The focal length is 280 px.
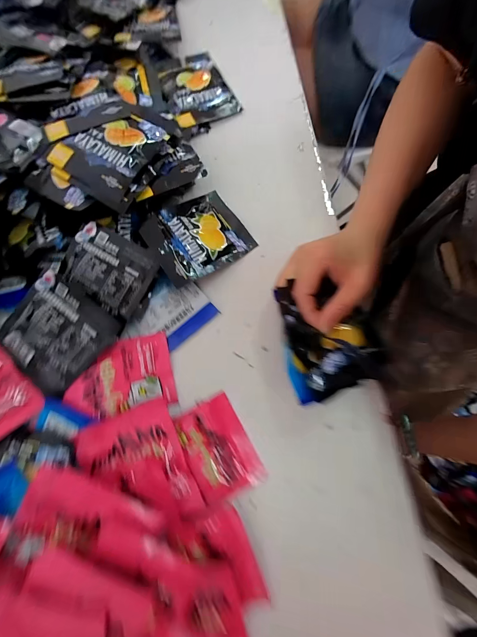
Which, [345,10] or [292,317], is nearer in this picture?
[292,317]

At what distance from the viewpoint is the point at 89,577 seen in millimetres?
201

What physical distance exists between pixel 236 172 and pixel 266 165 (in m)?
0.037

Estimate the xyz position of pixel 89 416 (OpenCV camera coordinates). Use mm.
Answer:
(-142, 93, 267)

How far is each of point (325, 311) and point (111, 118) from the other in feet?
0.946

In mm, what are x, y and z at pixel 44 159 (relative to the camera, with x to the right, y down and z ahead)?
(-192, -157, 278)

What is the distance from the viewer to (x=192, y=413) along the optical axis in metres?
0.280

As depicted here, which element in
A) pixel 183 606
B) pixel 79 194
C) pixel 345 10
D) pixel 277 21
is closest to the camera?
pixel 183 606

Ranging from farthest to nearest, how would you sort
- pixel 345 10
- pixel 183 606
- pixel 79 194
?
pixel 345 10 → pixel 79 194 → pixel 183 606

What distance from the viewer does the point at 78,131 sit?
0.930ft

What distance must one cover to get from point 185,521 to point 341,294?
0.239m

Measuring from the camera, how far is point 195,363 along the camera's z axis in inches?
11.58

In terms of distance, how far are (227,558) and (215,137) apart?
44.4 cm

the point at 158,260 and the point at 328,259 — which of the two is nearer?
the point at 328,259

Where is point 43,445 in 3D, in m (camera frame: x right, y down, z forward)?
(-0.178, 0.116, 0.257)

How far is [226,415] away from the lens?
0.930ft

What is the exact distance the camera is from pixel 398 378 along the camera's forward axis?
487 millimetres

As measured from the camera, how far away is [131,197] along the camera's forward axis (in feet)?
0.934

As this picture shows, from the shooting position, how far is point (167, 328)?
298 mm

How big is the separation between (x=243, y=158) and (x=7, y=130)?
244mm

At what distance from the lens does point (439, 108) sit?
268 millimetres

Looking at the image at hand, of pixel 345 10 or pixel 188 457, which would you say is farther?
pixel 345 10
